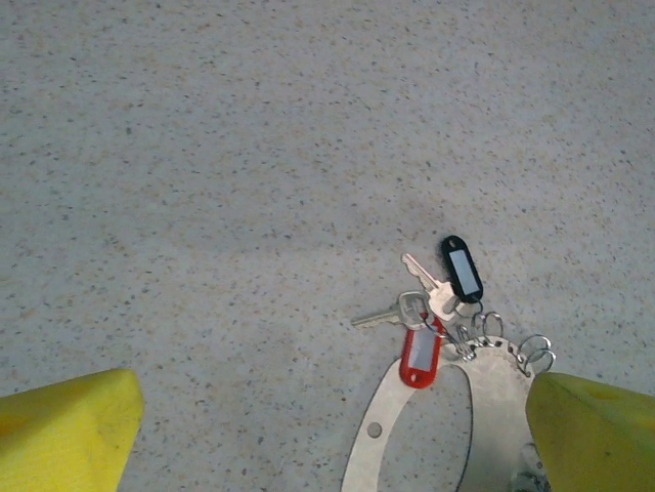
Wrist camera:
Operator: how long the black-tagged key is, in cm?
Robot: 4.8 cm
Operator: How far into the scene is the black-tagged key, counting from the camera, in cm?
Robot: 27.0 cm
